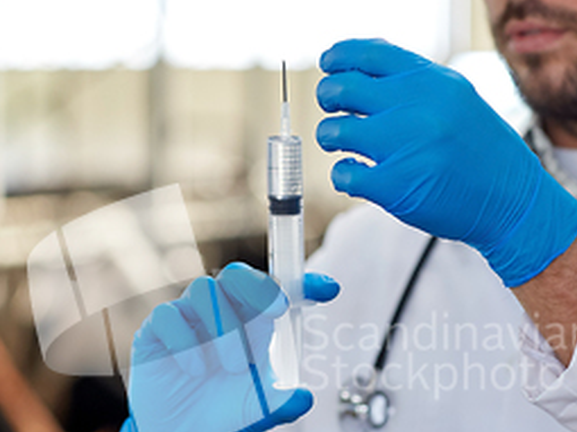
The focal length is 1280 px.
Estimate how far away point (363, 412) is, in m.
1.026
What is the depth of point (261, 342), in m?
0.846
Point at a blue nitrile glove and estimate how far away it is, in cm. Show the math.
Pixel: (442, 159)
Opposite edges: (320, 62), (562, 252)
Span in the image = √((562 − 320)² + (252 − 62)²) = 308 px
True span ≈ 19.4 cm
Distance = focal length × true span / span in the image = 1280 × 19.4 / 308 = 80.6 cm
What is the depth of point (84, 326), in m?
0.917
